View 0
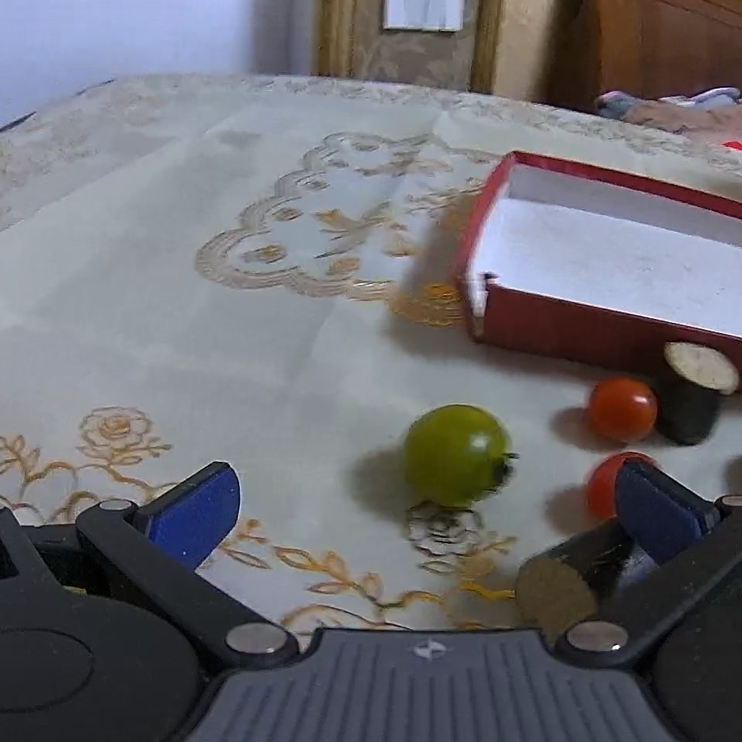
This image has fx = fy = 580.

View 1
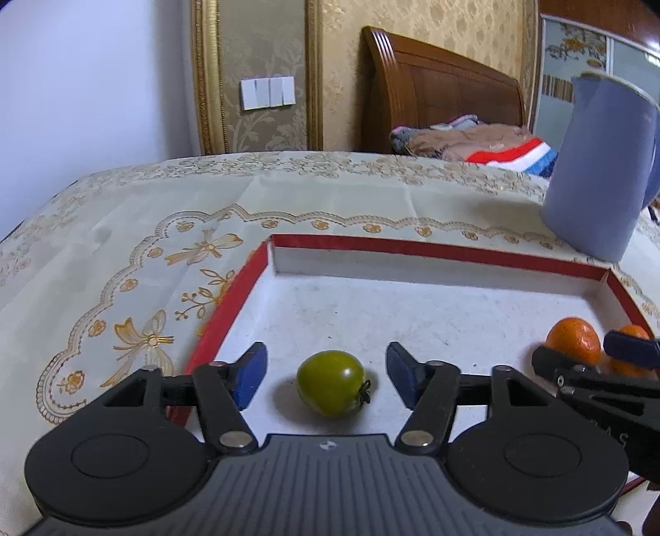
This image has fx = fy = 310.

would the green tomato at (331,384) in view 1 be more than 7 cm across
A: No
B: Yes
A
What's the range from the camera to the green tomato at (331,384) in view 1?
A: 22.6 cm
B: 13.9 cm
B
